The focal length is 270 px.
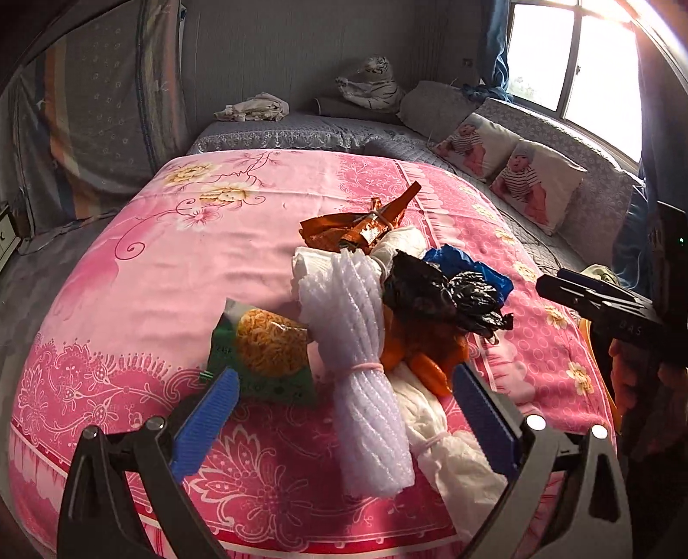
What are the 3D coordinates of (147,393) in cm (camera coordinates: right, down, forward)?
(-15.0, 8.5, 14.9)

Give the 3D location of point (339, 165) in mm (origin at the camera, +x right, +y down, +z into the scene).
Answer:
(-10, -224, 492)

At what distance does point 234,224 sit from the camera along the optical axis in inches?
12.47

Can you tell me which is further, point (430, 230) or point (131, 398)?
point (430, 230)

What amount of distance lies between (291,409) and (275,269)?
0.484ft

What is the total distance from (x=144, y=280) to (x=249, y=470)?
8.73 inches

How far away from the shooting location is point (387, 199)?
0.422m

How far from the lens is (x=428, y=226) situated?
37.5 cm

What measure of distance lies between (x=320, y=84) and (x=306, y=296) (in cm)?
229.1

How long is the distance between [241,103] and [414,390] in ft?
6.230

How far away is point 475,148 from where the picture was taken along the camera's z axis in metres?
1.113

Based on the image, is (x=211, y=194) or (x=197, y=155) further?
(x=197, y=155)

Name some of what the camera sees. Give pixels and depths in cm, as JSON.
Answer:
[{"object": "plush tiger", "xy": [371, 85], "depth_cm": 172.8}, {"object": "blue bag", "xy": [466, 262], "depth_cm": 25.8}, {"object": "orange wrapper", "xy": [362, 223], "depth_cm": 28.0}, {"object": "green noodle packet", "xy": [267, 349], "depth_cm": 14.7}, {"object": "black plastic bag", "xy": [449, 297], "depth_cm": 17.0}, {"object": "pink flowered table cloth", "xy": [180, 267], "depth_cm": 25.2}]

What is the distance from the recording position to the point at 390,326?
0.188 metres

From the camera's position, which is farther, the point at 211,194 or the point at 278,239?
the point at 211,194

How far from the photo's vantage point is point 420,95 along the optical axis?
68.17 inches

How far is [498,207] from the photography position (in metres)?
0.895

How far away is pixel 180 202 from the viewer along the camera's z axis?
1.145ft
